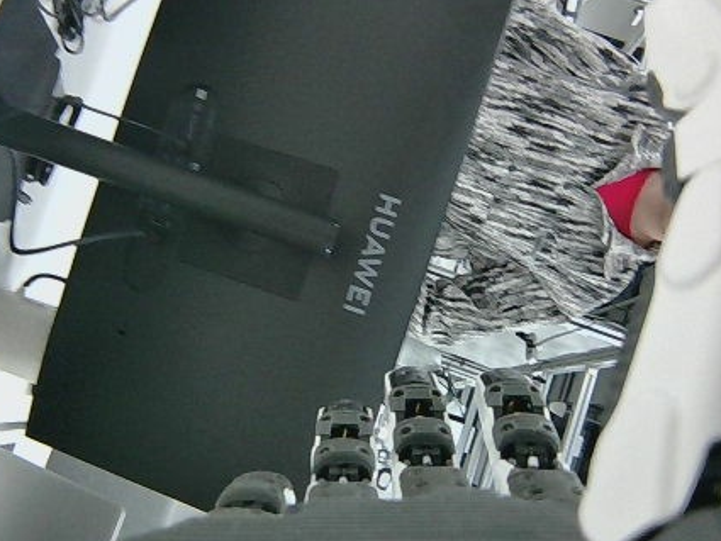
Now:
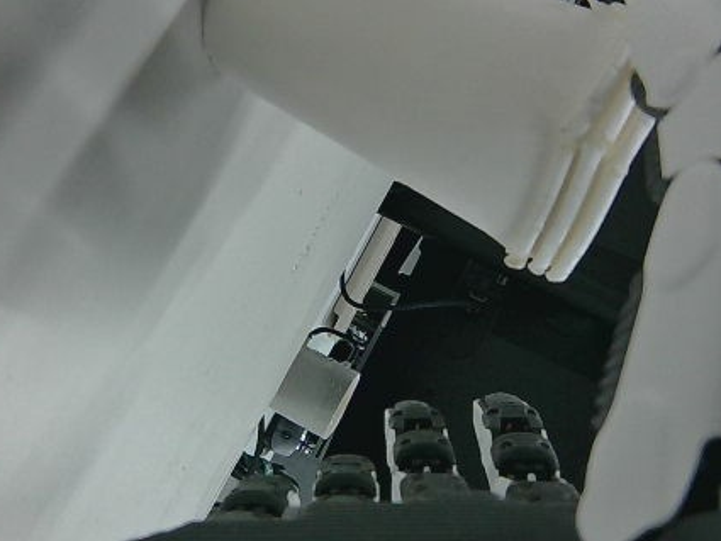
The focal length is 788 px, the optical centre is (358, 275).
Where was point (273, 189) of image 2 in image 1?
out of view
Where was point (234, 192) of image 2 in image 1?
out of view
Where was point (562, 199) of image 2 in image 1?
out of view
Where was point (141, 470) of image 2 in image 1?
out of view
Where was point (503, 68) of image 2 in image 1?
out of view
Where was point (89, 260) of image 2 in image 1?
out of view
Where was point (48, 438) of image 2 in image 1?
out of view
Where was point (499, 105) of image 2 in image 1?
out of view
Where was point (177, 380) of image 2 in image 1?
out of view
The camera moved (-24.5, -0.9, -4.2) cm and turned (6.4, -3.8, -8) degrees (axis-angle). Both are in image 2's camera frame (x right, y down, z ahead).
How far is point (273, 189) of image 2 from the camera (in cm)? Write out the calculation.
Match in image 1: out of view, so can't triangulate
Depth by eye ≈ 33.5 cm
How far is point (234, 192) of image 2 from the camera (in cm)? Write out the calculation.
Match in image 1: out of view, so can't triangulate
Depth by eye ≈ 29.6 cm
